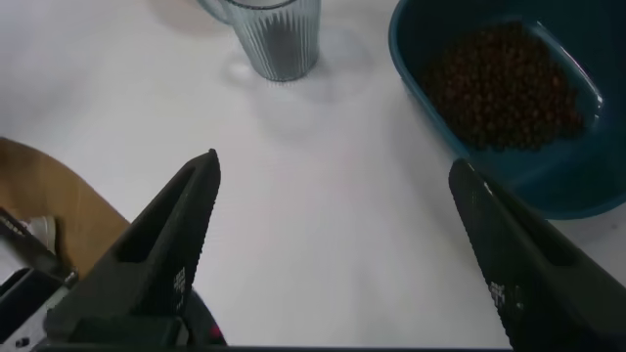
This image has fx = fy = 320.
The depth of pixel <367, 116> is 309mm.
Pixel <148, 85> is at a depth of 324mm.
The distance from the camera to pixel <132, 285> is 71mm.
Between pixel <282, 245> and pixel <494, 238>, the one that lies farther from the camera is pixel <282, 245>.
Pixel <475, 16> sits 300mm from the camera.
